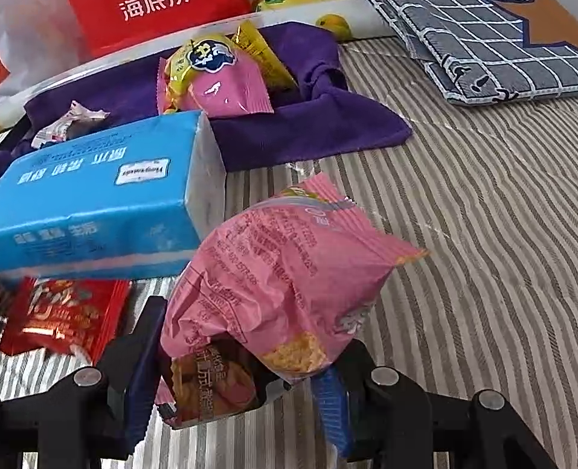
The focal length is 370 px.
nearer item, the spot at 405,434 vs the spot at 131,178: The spot at 405,434
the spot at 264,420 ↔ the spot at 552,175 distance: 23 centimeters
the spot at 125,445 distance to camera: 6 centimeters
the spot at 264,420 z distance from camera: 14 centimeters
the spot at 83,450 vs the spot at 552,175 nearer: The spot at 83,450
